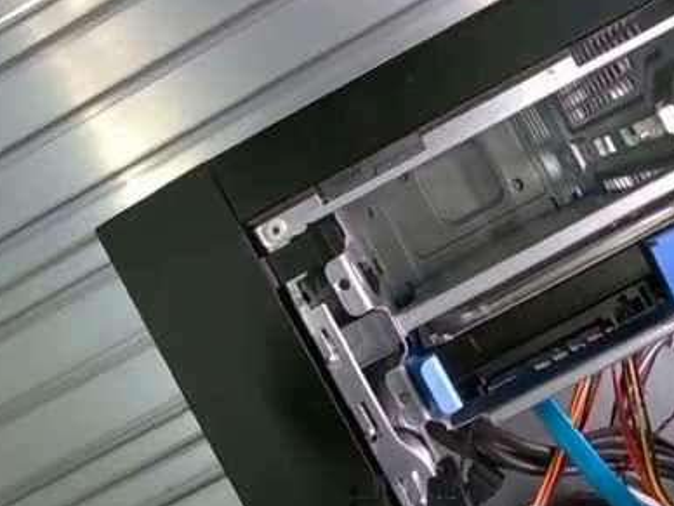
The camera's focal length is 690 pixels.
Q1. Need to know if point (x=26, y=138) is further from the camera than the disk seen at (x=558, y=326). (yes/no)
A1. Yes.

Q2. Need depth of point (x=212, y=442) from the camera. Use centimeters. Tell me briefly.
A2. The camera sees point (x=212, y=442) at a depth of 18.2 centimeters.

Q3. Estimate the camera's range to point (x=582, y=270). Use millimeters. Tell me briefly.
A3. The range from the camera to point (x=582, y=270) is 193 millimeters.

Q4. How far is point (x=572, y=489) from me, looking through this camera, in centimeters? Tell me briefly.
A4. From where the picture was taken, point (x=572, y=489) is about 34.2 centimeters away.

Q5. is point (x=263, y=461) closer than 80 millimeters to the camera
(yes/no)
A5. No.

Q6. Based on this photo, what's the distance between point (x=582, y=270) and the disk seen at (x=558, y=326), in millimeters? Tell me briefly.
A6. Measured point to point, point (x=582, y=270) and the disk seen at (x=558, y=326) are 17 millimeters apart.

